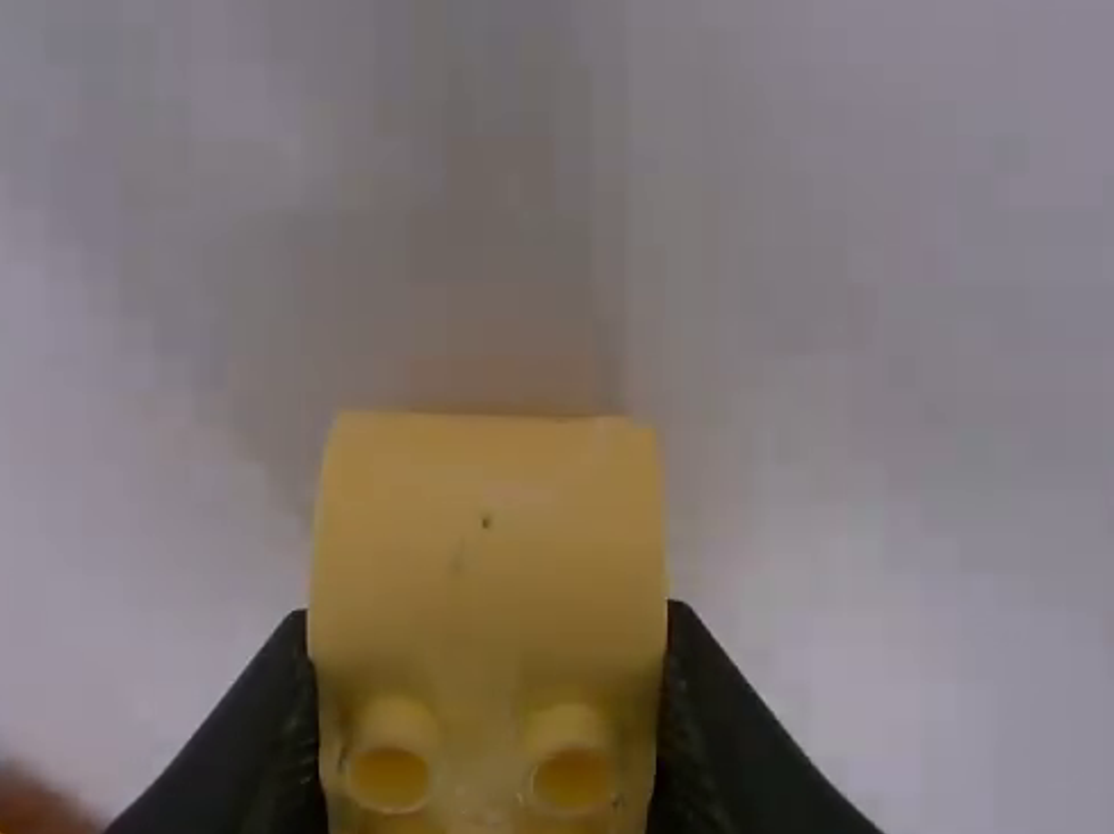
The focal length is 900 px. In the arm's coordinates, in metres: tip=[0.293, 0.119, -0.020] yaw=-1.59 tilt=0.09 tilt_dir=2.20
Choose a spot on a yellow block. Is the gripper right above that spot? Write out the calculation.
Yellow block: at (488, 559)
Going straight down, the gripper lands at: (492, 657)
Offset right in the picture ≈ 0.001 m
Offset up in the picture ≈ 0.020 m
Picture right, in the arm's axes = (cos(yaw), sin(yaw)) = (cos(-1.59), sin(-1.59)) = (-0.019, -1.000)
Picture up, in the arm's axes = (-sin(yaw), cos(yaw)) = (1.000, -0.019)
Move = offset right × picture right + offset up × picture up = 0.001 × (-0.019, -1.000) + 0.020 × (1.000, -0.019) = (0.020, -0.001) m
Goal = tip + move = (0.293, 0.119) + (0.020, -0.001) = (0.313, 0.118) m
Distance to move = √(0.020² + (-0.001)²) = 0.02002 m
Lined up (within 0.02 m)? 0.02002 ≥ 0.02, so no
